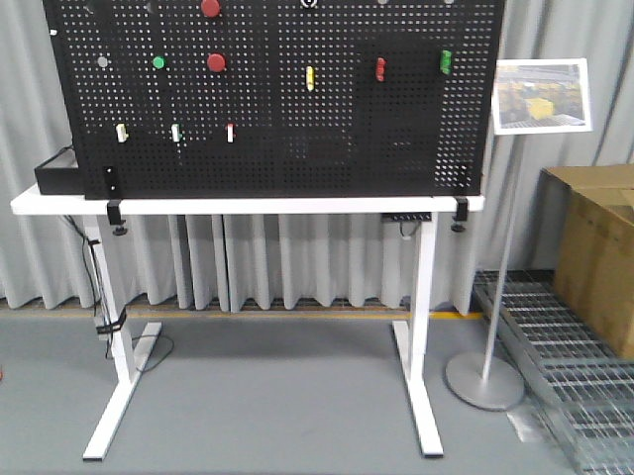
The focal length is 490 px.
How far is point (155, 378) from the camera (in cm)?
184.9
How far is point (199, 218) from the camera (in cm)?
206.7
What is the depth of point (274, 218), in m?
2.096
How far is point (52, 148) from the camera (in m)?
1.945
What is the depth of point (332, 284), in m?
2.211
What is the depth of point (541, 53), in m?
1.840
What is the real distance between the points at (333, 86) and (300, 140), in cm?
14.6
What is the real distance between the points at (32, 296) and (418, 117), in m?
1.954
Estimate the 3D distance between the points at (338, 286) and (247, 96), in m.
1.265
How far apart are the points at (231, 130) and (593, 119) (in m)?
1.567
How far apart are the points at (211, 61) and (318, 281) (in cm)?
126.0
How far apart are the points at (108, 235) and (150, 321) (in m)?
0.725
